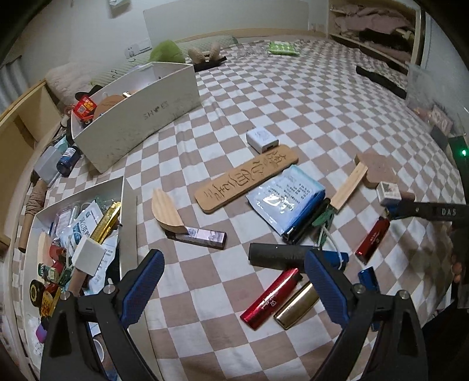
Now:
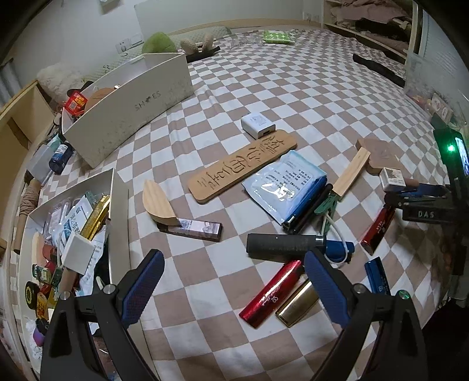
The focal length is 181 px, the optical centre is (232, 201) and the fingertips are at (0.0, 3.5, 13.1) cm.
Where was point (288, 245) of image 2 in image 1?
[286, 254]
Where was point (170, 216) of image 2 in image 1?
[178, 224]
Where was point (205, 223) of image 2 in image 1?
[210, 232]
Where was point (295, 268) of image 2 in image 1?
[293, 275]
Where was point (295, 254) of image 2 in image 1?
[293, 263]
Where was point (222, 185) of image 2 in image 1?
[227, 197]
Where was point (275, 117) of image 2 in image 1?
[278, 132]
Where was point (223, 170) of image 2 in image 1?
[229, 182]
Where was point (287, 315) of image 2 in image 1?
[285, 318]
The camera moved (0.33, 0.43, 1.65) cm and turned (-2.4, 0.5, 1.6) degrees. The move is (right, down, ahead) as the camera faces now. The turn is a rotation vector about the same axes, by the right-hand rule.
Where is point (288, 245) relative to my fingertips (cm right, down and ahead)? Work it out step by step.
Same point in image 1: (286, 254)
Lens distortion: small
With the camera's turn undone = (286, 254) rotated by (2.4, -0.5, -1.6) degrees = (285, 244)
Parallax in x = 285 - 288 = -3 px, too small to triangulate
Depth ≈ 16.4 cm
Right of the camera ≈ 5.3 cm
Down from the camera ≈ 4.3 cm
From the fingertips = (right, down, depth) - fingertips = (5.3, 4.3, 16.4) - (0.0, 3.5, 13.1) = (5.3, 0.8, 3.3) cm
Between the fingers? no
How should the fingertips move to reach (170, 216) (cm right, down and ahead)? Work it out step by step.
Same point in image 1: (178, 224)
Lens distortion: small
With the camera's turn undone = (178, 224) rotated by (2.4, -0.5, -1.6) degrees = (177, 218)
Parallax in x = 177 - 170 = 7 px, too small to triangulate
Depth ≈ 18.8 cm
Right of the camera ≈ -6.8 cm
Down from the camera ≈ 1.7 cm
From the fingertips = (right, down, depth) - fingertips = (-6.8, 1.7, 18.8) - (0.0, 3.5, 13.1) = (-6.8, -1.8, 5.7) cm
Between the fingers? no
